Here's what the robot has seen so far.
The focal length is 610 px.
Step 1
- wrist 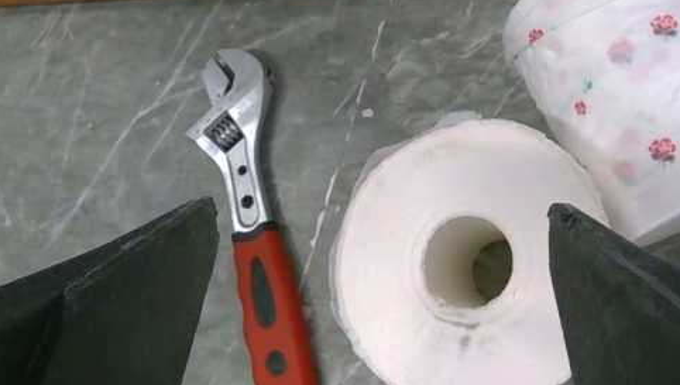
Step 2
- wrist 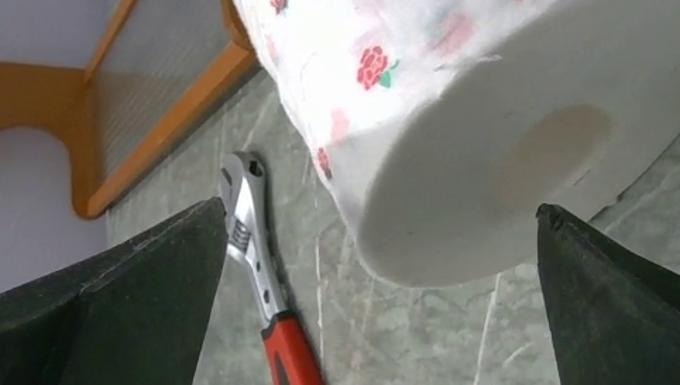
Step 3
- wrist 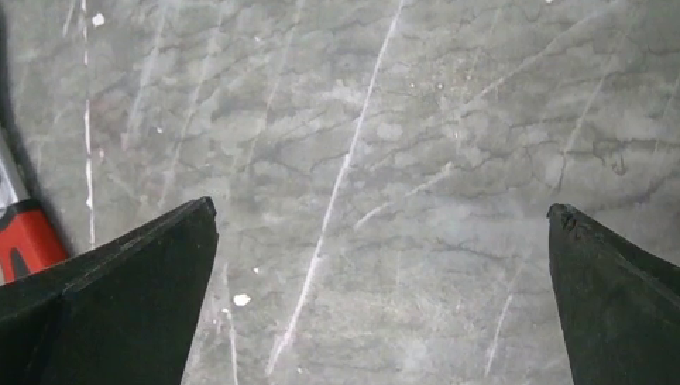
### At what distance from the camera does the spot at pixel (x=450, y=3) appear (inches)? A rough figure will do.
8 inches, roughly.

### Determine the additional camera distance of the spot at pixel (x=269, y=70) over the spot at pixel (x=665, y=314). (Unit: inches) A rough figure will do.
The spot at pixel (x=269, y=70) is 7 inches farther back.

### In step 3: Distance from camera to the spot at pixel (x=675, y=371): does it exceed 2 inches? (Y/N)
Y

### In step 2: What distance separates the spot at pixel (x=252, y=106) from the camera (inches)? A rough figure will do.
That's 17 inches.

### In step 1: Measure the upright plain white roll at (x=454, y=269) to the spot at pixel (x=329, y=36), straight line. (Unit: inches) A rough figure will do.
The distance is about 8 inches.

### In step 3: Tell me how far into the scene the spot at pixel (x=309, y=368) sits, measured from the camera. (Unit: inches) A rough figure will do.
The depth is 10 inches.

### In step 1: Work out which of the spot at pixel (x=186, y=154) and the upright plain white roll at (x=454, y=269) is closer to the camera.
That's the upright plain white roll at (x=454, y=269).

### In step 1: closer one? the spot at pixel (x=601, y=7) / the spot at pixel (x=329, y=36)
The spot at pixel (x=601, y=7), by the look of it.

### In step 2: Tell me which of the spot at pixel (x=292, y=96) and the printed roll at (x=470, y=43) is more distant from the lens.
My answer is the spot at pixel (x=292, y=96).

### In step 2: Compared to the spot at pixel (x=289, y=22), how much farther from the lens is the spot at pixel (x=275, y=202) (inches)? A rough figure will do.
Around 9 inches, I think.

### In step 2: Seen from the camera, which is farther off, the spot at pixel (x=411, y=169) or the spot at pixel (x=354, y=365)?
Farther: the spot at pixel (x=354, y=365)

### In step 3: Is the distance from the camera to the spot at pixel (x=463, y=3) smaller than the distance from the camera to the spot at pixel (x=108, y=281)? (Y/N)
N

